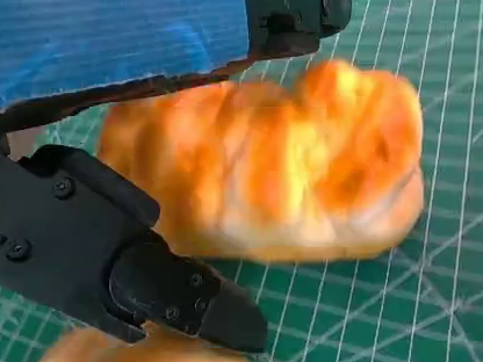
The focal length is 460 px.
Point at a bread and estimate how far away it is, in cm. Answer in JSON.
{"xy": [264, 172], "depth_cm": 12.8}
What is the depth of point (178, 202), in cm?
13.7
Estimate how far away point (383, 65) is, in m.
0.195
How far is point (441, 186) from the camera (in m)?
0.157
